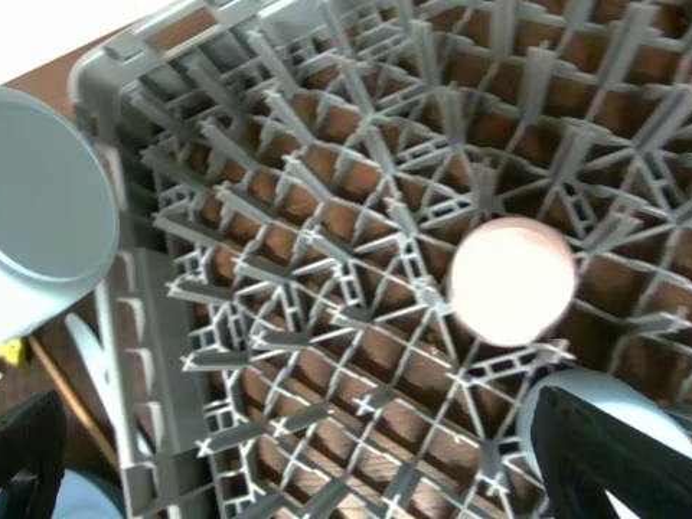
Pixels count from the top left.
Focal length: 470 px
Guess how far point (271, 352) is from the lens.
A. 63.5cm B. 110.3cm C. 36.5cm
C
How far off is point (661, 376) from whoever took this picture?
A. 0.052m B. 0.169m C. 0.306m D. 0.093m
C
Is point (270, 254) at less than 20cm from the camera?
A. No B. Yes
A
